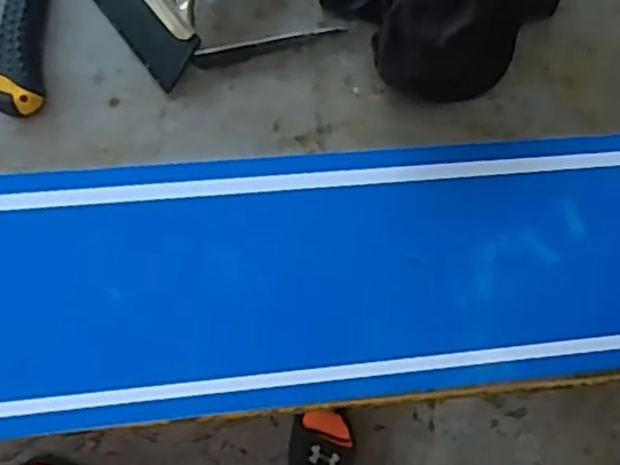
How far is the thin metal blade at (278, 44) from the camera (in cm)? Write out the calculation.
Edges: (192, 59), (346, 31)
Physical span ≈ 13.1 cm
Span in the image = √((346 − 192)² + (59 − 31)²) = 157 px
Focal length ≈ 720 px
Depth = focal length × physical span ÷ span in the image = 720 × 13.1 ÷ 157 = 60.1 cm
